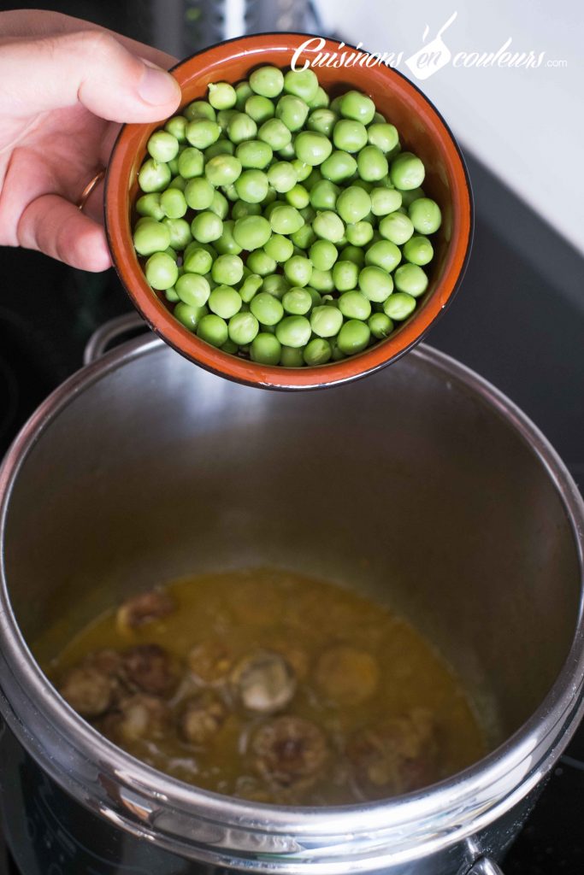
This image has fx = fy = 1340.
If I'm looking through this camera, how far away is the terracotta bowl seen at (333, 80)?
=> Around 18.5 in.
I'd like to know the width of the terracotta bowl seen at (333, 80).
=> Around 4.7 in.
will need to grip the bowl rim seen at (280, 372), how wide is it
=> Around 4.6 in.
What's the camera's distance to the bowl rim seen at (280, 372)?
=> Around 17.2 in.
